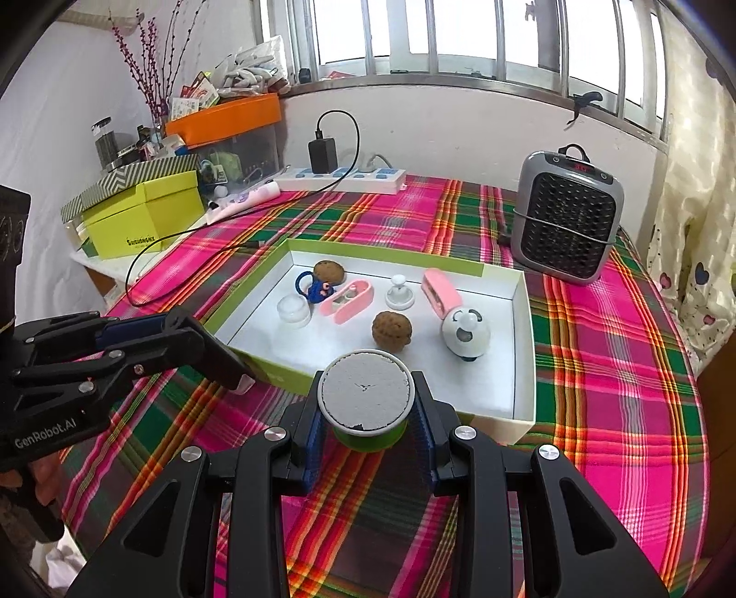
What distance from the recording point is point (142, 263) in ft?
1.236

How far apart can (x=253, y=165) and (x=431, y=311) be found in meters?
0.565

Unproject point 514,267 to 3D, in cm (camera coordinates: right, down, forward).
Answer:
(16.6, -4.6, 28.3)

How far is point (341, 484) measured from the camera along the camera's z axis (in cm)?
14.7

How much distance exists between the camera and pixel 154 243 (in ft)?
1.208

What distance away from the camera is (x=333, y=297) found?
241mm

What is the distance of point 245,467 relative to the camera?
6.1cm

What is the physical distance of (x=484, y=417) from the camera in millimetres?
136

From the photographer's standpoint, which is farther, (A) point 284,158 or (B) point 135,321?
(A) point 284,158

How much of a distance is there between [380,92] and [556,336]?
0.574 meters

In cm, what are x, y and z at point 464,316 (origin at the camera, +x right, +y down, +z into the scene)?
(7.4, 0.6, 20.5)

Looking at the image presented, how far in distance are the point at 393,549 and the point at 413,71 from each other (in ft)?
2.334

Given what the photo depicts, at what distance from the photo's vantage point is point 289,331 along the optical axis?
0.237 m

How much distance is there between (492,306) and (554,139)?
1.520 ft

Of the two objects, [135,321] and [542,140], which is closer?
[135,321]

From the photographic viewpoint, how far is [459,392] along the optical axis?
18.5 cm

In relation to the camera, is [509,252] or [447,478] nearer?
[447,478]
